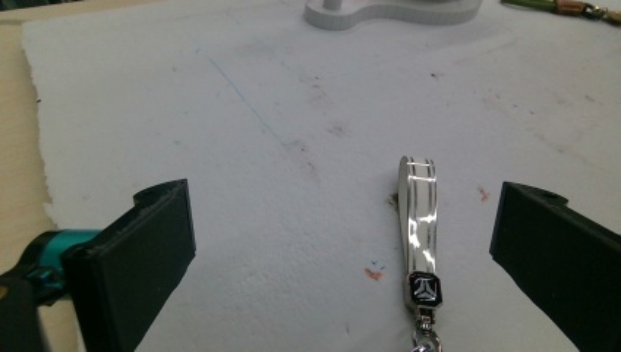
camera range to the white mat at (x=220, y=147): 0.216 m
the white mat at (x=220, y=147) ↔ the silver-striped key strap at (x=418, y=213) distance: 0.134 m
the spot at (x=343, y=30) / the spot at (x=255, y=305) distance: 0.294 m
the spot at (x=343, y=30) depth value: 0.339 m
